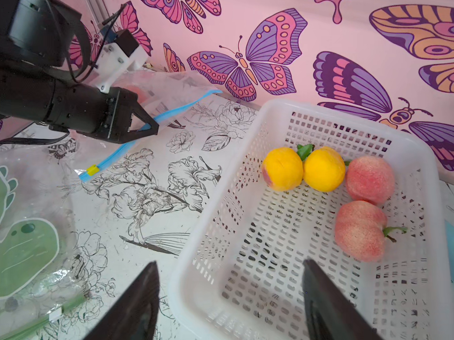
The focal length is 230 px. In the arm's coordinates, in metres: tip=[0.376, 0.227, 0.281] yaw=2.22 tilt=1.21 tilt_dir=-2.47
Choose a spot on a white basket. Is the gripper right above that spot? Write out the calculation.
White basket: pixel (236, 301)
Going straight down, the gripper lands at: (239, 331)
Offset right in the picture ≈ -0.004 m
Offset up in the picture ≈ 0.038 m
Picture right, in the arm's axes = (cos(yaw), sin(yaw)) = (cos(2.22), sin(2.22)) = (-0.605, 0.797)
Picture up, in the arm's axes = (-sin(yaw), cos(yaw)) = (-0.797, -0.605)
Move = offset right × picture right + offset up × picture up = -0.004 × (-0.605, 0.797) + 0.038 × (-0.797, -0.605) = (-0.028, -0.026) m
New position = tip + move = (0.376, 0.227) + (-0.028, -0.026) = (0.348, 0.201) m
Length of the move = √((-0.028)² + (-0.026)²) = 0.038 m
Lined up (within 0.02 m)? 0.038 ≥ 0.02, so no
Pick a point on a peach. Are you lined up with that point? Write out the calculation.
Peach: pixel (370, 181)
Going straight down, the gripper lands at: (239, 331)
Offset right in the picture ≈ 0.203 m
Offset up in the picture ≈ 0.172 m
Picture right, in the arm's axes = (cos(yaw), sin(yaw)) = (cos(2.22), sin(2.22)) = (-0.605, 0.797)
Picture up, in the arm's axes = (-sin(yaw), cos(yaw)) = (-0.797, -0.605)
Move = offset right × picture right + offset up × picture up = 0.203 × (-0.605, 0.797) + 0.172 × (-0.797, -0.605) = (-0.260, 0.058) m
New position = tip + move = (0.376, 0.227) + (-0.260, 0.058) = (0.116, 0.285) m
Length of the move = √((-0.260)² + 0.058²) = 0.266 m
Lined up (within 0.02 m)? 0.266 ≥ 0.02, so no
